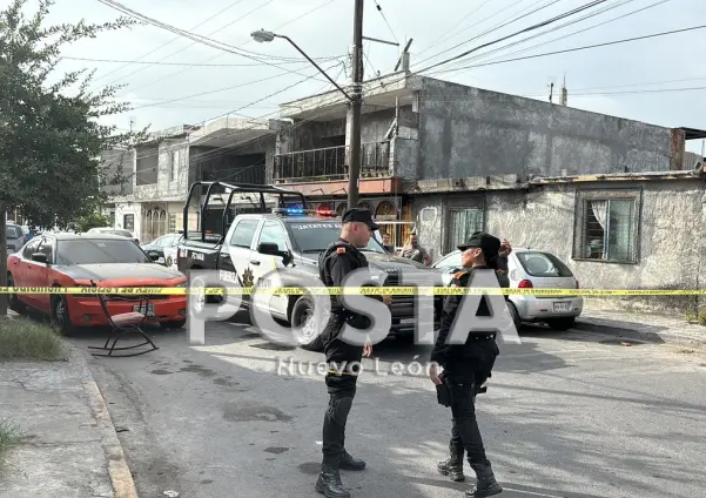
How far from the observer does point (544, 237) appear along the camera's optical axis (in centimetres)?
1657

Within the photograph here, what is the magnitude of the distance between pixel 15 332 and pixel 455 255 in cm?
748

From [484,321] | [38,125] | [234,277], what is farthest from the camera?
[234,277]

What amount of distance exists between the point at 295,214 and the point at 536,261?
4352 mm

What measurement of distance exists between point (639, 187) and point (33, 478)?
13.5 m

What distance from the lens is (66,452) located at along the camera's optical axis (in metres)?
4.48

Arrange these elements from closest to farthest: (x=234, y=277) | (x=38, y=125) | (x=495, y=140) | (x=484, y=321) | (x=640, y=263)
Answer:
(x=484, y=321) → (x=38, y=125) → (x=234, y=277) → (x=640, y=263) → (x=495, y=140)

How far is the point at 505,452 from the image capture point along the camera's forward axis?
4.95 m

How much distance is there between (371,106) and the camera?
2402 cm

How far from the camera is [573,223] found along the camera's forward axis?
15.8 metres

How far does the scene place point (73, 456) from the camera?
14.5 ft

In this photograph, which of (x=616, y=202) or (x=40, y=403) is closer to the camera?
(x=40, y=403)

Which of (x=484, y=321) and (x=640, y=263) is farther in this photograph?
(x=640, y=263)

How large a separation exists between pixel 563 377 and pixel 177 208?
31.1 m

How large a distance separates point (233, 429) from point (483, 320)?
2467 millimetres

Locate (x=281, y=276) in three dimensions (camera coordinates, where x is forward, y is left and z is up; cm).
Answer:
(918, 102, -39)

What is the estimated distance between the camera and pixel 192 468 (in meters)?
4.56

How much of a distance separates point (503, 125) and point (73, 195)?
18.3 m

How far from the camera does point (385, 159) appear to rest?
21.9 m

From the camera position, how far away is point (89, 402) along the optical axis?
576 centimetres

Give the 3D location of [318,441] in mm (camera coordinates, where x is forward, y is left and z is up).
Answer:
(5160, 273, -1537)

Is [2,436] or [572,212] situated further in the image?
[572,212]

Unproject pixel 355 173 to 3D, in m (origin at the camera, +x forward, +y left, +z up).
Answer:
(15.80, -0.06, 1.86)
